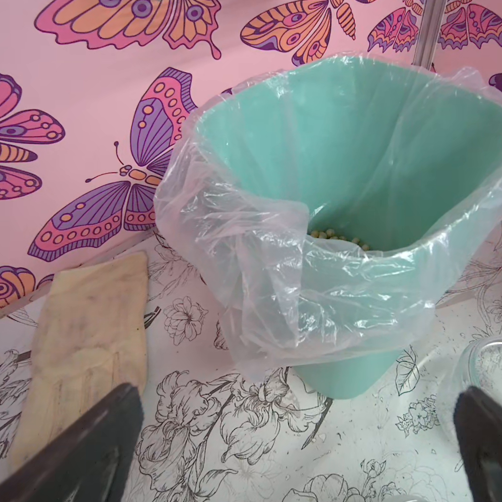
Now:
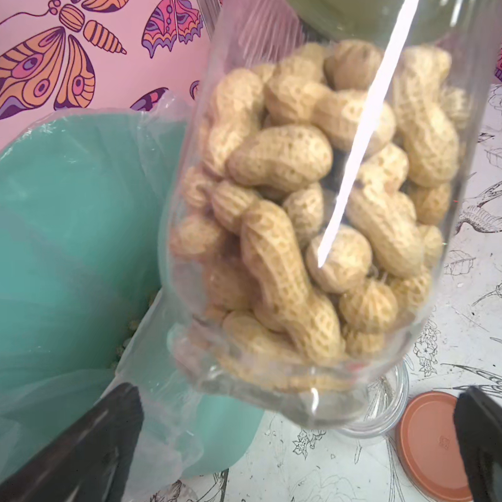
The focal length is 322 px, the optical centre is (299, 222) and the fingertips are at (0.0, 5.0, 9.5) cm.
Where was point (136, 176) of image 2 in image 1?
[379, 127]
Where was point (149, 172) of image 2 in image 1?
[399, 127]
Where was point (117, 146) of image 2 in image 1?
[384, 95]
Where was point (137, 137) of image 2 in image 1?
[417, 93]
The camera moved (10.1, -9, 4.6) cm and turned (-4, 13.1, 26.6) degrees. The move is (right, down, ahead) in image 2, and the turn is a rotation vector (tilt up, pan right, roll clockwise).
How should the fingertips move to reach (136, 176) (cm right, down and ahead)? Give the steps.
Same point in image 1: (379, 127)
Lens distortion: small
Corrected for the turn = (379, 127) rotated by (4, -13.1, -26.6) degrees = (251, 95)
Shift in x = 251 − 136 = 115 px
Pixels from centre = 251 − 299 = -48 px
Depth = (focal length × move right − pixels from centre × move ahead) / shift = (322 × 10.1 − (-48) × 4.6) / 115 = (3252.2 − (-220.8)) / 115 = 3473 / 115 = 30.2 cm
Right of the camera ≈ -15.2 cm
Down from the camera ≈ -4.0 cm
Offset = (right, down, depth) − fingertips = (-15.2, -4.0, 30.2) − (0.0, 5.0, 9.5) = (-15.2, -9.0, 20.7) cm
Between the fingers? no
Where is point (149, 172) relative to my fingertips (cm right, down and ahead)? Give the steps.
Same point in image 1: (399, 127)
Lens distortion: small
Corrected for the turn = (399, 127) rotated by (4, -13.1, -26.6) degrees = (269, 87)
Shift in x = 269 − 149 = 120 px
Pixels from centre = 269 − 299 = -30 px
Depth = (focal length × move right − pixels from centre × move ahead) / shift = (322 × 10.1 − (-30) × 4.6) / 120 = (3252.2 − (-138)) / 120 = 3390.2 / 120 = 28.3 cm
Right of the camera ≈ -13.1 cm
Down from the camera ≈ -4.1 cm
Offset = (right, down, depth) − fingertips = (-13.1, -4.1, 28.3) − (0.0, 5.0, 9.5) = (-13.1, -9.1, 18.8) cm
Between the fingers? no
